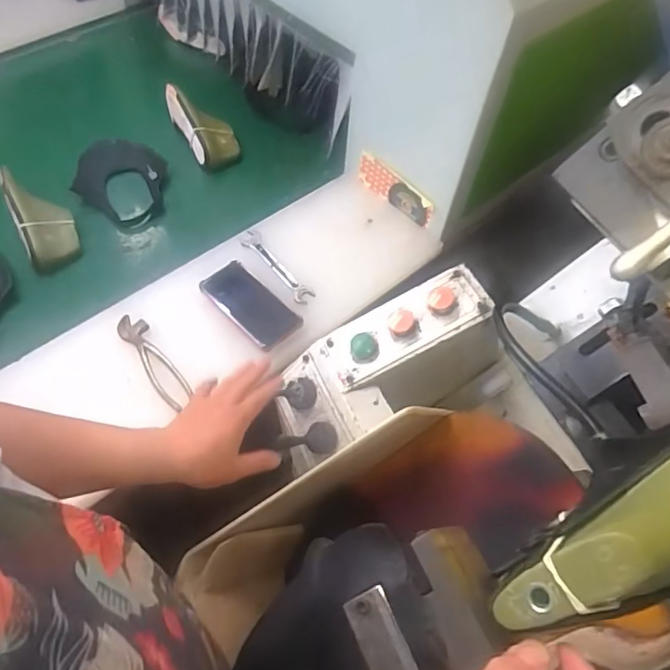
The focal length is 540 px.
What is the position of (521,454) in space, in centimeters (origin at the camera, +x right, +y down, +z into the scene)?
(18.3, 11.7, 55.6)

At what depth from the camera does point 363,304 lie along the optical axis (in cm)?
84.5

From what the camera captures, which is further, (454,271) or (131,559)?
(454,271)

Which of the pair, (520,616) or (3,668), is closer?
(3,668)

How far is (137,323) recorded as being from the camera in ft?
2.585

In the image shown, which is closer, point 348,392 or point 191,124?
point 348,392

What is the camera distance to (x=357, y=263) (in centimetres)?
88.0

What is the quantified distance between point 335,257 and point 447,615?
0.620 meters

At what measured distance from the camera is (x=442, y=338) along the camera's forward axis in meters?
0.716

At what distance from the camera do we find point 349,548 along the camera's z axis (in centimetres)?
38.5

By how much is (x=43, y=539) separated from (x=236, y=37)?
1.069 m

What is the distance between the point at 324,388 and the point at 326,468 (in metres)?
0.163

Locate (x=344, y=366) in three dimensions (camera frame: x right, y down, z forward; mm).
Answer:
(10, 40, 727)

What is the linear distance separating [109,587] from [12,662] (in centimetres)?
9.5

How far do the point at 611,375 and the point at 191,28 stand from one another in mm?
1101

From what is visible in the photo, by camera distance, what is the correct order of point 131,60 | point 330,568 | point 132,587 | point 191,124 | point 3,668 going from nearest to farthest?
point 3,668 < point 132,587 < point 330,568 < point 191,124 < point 131,60

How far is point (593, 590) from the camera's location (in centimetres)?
30.7

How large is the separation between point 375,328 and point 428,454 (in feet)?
0.630

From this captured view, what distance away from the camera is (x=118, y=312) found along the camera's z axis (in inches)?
31.10

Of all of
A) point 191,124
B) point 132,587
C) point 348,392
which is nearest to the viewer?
point 132,587

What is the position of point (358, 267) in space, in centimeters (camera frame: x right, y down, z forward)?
(3.6, -11.2, 87.5)

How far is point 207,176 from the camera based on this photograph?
104.7cm

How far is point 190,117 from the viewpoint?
101.9 centimetres
